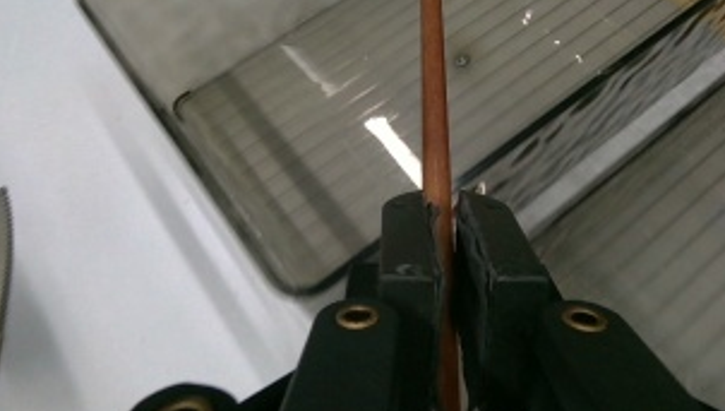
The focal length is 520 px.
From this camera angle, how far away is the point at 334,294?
128 mm

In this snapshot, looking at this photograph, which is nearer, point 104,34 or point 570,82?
point 104,34

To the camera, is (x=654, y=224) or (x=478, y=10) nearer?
(x=654, y=224)

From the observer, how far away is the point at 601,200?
8.48 inches

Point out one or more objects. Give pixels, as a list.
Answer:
- wooden chopstick [433,63]

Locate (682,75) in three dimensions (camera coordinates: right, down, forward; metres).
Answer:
(0.145, -0.059, 0.226)

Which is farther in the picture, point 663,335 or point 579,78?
point 579,78

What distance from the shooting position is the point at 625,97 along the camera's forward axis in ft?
0.613

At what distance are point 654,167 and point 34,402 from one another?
0.272 m

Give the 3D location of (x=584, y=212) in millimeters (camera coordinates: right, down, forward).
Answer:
(93, 3, 214)

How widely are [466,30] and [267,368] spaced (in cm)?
18.6

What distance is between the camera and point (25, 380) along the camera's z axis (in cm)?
21.7

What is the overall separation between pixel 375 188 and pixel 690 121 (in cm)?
14.5

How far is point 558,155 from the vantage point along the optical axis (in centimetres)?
18.7

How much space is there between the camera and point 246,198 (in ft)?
0.778

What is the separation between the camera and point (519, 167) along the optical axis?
0.165 meters

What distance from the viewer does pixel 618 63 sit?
0.156 m

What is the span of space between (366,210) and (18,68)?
0.210 m
